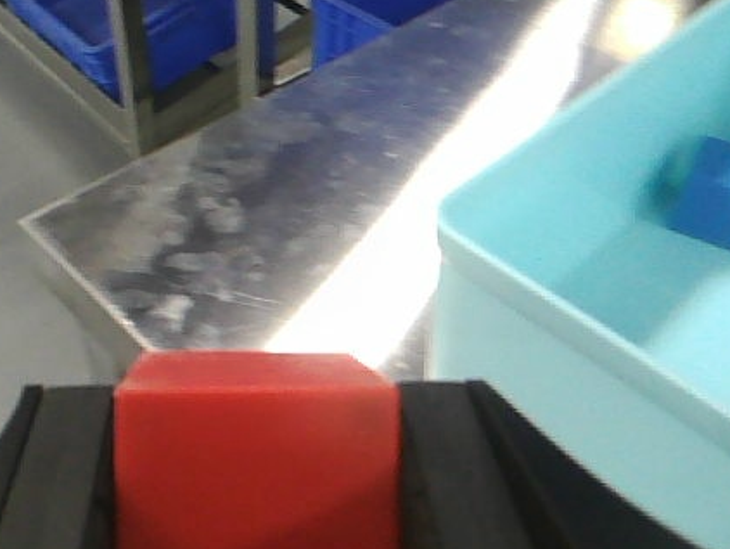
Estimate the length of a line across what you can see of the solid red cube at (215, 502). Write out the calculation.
True span ≈ 3.3 cm
Opposite edges: (116, 502), (397, 502)
Span in the image = 397 - 116 = 281 px
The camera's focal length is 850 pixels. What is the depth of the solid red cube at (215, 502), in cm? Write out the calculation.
Depth = focal length * true span / span in the image = 850 * 3.3 / 281 = 10.0 cm
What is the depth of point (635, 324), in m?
0.389
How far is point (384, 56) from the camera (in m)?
0.554
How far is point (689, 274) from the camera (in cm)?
41.0
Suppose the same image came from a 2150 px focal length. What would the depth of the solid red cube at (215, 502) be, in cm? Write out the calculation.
Depth = focal length * true span / span in the image = 2150 * 3.3 / 281 = 25.2 cm
